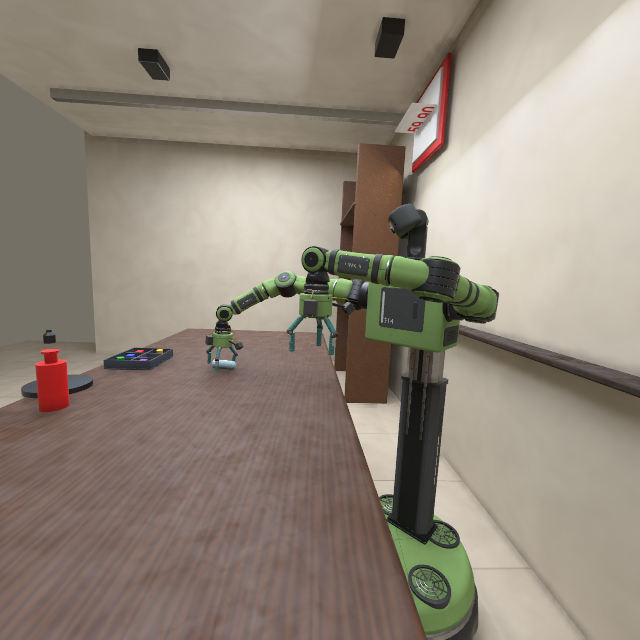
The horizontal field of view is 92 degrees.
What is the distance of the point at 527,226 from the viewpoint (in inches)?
57.91

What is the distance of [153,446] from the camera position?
695 millimetres

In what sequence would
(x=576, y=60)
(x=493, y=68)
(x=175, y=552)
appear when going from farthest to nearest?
(x=493, y=68), (x=576, y=60), (x=175, y=552)

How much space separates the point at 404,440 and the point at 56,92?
4.521 metres

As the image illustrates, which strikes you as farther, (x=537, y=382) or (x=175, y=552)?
(x=537, y=382)

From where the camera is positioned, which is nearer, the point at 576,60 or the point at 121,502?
the point at 121,502

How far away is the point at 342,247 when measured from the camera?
4019mm

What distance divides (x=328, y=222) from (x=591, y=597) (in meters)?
4.242

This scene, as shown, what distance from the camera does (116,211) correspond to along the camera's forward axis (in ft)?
14.165

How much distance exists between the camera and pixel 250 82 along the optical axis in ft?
9.489

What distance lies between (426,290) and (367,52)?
9.040 feet

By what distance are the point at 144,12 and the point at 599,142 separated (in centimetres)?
290.9

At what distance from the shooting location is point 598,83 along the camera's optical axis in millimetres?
1133

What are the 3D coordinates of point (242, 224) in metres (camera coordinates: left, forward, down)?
(1.115, 4.426, -1.374)

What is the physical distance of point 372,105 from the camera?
318.5 centimetres

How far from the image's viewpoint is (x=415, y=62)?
2540mm

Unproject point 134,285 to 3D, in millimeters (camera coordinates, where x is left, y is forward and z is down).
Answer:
(2691, 4462, -501)

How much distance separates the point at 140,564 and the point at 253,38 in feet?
10.391

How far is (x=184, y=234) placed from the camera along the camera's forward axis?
4404 millimetres

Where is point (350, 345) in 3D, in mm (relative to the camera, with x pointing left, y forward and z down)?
(-304, 3068, 254)

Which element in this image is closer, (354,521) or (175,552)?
(175,552)

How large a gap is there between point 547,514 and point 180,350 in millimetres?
1822

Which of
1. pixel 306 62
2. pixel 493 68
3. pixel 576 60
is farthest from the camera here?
pixel 306 62
